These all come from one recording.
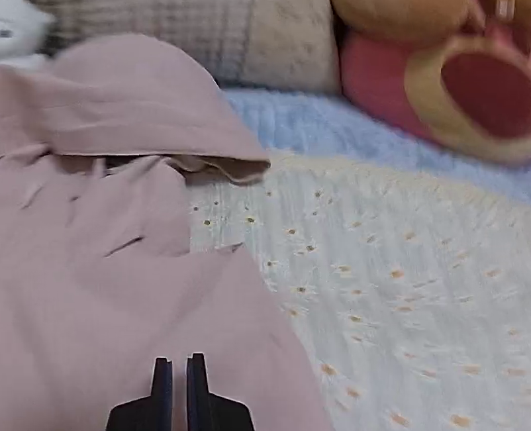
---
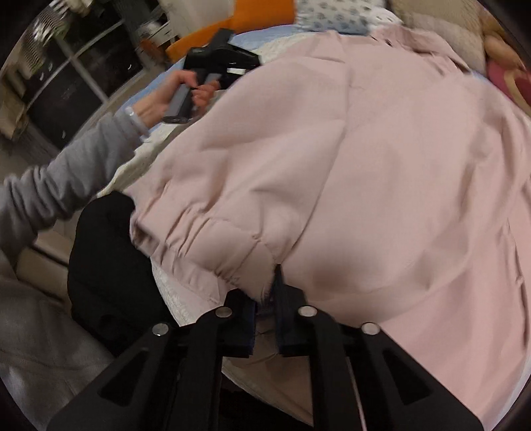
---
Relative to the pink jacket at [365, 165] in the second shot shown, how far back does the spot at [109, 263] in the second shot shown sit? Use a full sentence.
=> The spot at [109, 263] in the second shot shown is farther from the camera than the pink jacket at [365, 165] in the second shot shown by 24 millimeters.
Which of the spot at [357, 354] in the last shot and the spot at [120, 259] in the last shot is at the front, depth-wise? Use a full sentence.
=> Between the spot at [357, 354] in the last shot and the spot at [120, 259] in the last shot, the lens is nearest to the spot at [357, 354] in the last shot.
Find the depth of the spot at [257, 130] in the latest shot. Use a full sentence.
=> As far as I can tell, the spot at [257, 130] in the latest shot is 172 millimeters from the camera.
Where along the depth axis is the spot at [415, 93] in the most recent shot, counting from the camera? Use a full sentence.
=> The z-distance from the camera to the spot at [415, 93] in the most recent shot is 190 millimeters.
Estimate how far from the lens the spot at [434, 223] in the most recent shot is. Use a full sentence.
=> The estimated depth of the spot at [434, 223] in the most recent shot from the camera is 124 millimeters.
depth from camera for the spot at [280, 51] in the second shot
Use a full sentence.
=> From the lens, the spot at [280, 51] in the second shot is about 456 millimeters away.
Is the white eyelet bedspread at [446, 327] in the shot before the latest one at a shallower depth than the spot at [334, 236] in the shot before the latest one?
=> Yes
